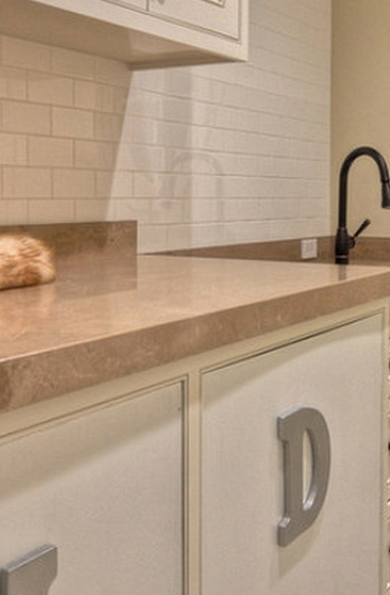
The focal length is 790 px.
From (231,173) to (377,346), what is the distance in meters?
0.99

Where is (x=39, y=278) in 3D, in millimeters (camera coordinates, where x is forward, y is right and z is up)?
(1401, -262, 38)

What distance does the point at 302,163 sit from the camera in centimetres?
274

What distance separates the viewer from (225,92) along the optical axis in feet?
7.55

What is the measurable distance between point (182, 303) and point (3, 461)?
385 mm

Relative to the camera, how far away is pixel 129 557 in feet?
3.12

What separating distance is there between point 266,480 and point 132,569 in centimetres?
30

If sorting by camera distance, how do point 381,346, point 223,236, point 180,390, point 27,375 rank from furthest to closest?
point 223,236
point 381,346
point 180,390
point 27,375

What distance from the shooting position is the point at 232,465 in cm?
112

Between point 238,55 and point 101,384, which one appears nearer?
point 101,384

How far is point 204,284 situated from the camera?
1349mm

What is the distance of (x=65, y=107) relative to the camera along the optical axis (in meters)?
1.74

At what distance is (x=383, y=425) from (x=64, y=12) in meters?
0.97

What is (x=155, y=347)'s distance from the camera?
37.0 inches

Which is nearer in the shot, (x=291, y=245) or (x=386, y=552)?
(x=386, y=552)

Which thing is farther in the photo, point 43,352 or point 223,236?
point 223,236

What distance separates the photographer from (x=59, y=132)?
5.67ft

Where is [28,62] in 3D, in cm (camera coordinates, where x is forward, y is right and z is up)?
(163, -34, 48)

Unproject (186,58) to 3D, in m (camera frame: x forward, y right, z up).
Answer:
(1.74, -0.02, 0.54)

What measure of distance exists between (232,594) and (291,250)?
164 centimetres

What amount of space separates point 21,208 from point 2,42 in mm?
332

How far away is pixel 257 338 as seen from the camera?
1149mm

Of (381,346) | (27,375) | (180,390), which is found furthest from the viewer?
(381,346)
